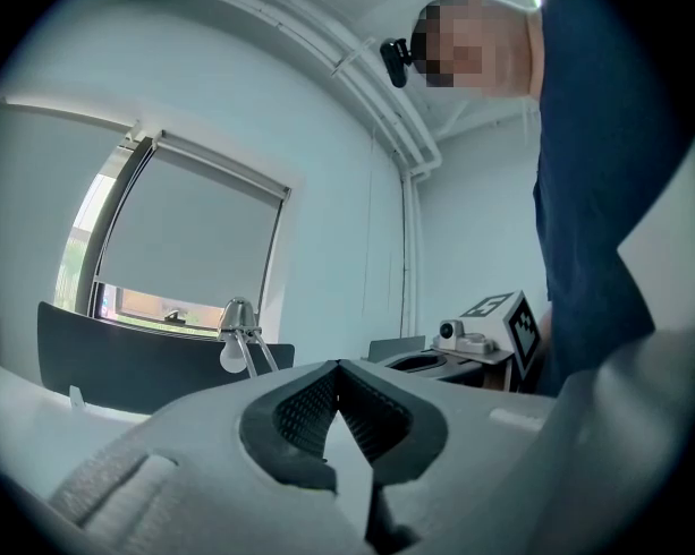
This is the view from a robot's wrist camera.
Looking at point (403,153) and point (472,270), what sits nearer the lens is point (472,270).
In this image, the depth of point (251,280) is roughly 710 mm.
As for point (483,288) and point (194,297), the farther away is point (483,288).
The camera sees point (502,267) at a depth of 1085 mm.
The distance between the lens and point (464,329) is 168 mm.
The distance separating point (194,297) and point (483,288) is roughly 1794 mm.
